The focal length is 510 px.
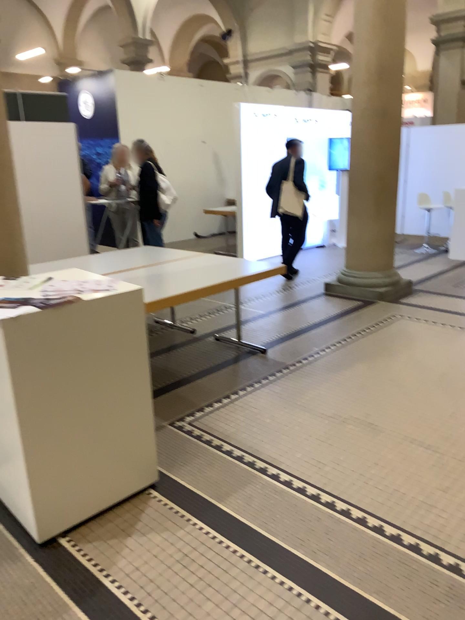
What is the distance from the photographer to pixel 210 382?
3658 mm

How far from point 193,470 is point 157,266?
1.61 metres

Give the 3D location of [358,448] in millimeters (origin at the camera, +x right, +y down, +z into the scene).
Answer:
(667, 747, 2744)

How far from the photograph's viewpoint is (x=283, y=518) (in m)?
2.24

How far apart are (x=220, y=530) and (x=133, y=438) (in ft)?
1.84

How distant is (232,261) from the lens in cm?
389

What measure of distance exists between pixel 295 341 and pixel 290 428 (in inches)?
57.9

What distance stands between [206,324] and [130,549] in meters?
2.90

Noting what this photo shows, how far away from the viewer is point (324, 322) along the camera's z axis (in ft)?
15.9

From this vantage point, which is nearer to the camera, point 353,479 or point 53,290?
point 53,290

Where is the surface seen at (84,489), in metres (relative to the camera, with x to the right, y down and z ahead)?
(-0.64, 0.78, 2.22)

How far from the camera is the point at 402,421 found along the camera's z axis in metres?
3.01

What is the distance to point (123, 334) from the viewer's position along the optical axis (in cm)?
221

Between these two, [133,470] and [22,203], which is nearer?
[133,470]

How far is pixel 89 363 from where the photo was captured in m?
2.12

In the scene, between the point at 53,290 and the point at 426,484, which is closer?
the point at 53,290

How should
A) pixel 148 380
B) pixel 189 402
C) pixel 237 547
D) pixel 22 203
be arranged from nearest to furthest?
pixel 237 547
pixel 148 380
pixel 189 402
pixel 22 203

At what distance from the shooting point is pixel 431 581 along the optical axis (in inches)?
74.0

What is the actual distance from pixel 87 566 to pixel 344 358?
99.1 inches

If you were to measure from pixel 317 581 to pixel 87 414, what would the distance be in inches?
43.9

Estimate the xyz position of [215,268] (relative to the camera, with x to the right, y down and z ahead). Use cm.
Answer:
(-13, -28, 369)

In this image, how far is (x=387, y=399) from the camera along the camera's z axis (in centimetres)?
328

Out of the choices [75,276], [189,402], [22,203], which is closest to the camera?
[75,276]
